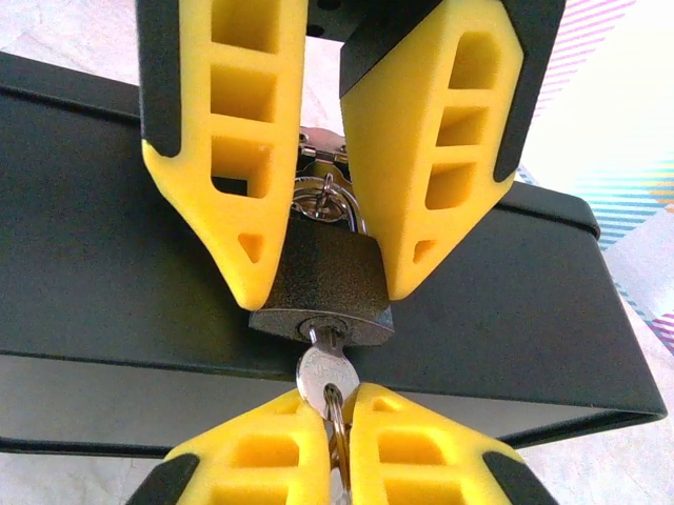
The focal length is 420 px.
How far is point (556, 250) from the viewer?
0.492 ft

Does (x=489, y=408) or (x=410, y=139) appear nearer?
(x=410, y=139)

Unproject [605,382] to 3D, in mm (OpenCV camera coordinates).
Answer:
(83, 39, 124)

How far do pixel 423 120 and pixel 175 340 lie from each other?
73mm

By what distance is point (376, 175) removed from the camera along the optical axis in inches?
4.05

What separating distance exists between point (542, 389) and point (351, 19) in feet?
0.387

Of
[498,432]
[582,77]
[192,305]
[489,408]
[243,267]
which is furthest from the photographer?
[582,77]

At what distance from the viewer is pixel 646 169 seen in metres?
0.425

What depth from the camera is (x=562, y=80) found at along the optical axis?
19.03 inches

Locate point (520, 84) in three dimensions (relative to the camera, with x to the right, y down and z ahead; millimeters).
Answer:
(38, -34, 84)

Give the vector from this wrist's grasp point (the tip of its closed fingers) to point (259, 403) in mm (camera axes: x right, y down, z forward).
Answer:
(-23, 9, 27)

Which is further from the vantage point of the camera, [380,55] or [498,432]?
[498,432]

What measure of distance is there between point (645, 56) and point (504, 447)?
0.506 metres

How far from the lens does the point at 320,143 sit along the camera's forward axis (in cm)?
13.8

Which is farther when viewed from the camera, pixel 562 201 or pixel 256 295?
pixel 562 201

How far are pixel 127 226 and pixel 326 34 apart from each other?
80mm

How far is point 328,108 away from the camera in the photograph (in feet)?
1.563

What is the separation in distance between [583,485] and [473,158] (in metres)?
0.319

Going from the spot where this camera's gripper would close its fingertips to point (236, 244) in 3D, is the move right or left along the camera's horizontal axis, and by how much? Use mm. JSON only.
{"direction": "left", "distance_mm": 19}

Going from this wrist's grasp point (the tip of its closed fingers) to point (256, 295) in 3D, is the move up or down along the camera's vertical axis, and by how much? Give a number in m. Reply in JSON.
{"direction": "up", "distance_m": 0.027}

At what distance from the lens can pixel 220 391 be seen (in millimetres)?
111

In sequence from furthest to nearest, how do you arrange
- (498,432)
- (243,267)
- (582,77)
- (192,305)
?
(582,77) → (498,432) → (192,305) → (243,267)

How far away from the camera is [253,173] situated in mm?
82

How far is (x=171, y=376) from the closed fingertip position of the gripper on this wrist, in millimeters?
41

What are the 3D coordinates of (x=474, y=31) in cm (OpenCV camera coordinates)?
(2.7, -4.2, 7.7)

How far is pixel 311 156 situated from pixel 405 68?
49mm

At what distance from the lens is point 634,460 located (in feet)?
1.058
